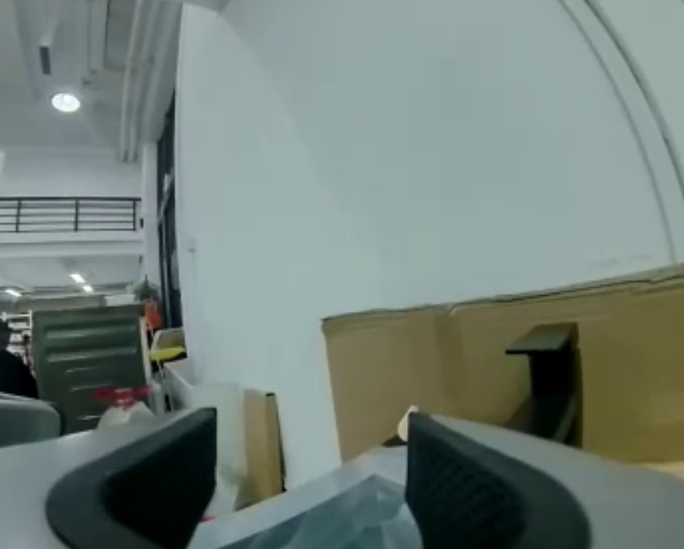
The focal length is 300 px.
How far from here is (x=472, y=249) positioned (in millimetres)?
410

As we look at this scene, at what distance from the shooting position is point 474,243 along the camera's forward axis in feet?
1.337

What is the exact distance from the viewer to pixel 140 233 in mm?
5335

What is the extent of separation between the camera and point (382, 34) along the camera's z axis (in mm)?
504

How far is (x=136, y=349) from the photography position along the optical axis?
1.103 m

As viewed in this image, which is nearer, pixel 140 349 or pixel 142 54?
pixel 140 349

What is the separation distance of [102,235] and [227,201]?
18.634 feet

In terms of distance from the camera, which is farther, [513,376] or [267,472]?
[267,472]

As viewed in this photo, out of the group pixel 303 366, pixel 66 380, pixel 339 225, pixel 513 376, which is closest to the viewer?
pixel 513 376

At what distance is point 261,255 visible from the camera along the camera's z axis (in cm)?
94.0

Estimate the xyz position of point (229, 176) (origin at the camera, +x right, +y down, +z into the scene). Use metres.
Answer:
(-0.463, -0.413, 1.161)

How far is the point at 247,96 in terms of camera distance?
3.312ft

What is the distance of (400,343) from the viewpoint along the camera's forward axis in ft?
1.562

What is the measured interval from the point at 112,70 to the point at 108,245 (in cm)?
329.4

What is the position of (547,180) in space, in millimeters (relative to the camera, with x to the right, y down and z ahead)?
(252, -113, 325)

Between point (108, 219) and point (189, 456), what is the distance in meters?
6.907

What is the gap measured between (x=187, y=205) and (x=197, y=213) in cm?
30.2

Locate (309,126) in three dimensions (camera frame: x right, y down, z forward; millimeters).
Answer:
(-78, -373, 707)

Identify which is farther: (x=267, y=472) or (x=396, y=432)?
(x=267, y=472)

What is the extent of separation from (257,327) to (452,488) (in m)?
0.975

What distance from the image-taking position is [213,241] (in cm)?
135.5

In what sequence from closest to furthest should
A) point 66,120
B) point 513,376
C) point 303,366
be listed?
point 513,376 < point 303,366 < point 66,120

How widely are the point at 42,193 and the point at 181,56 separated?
4.863 metres
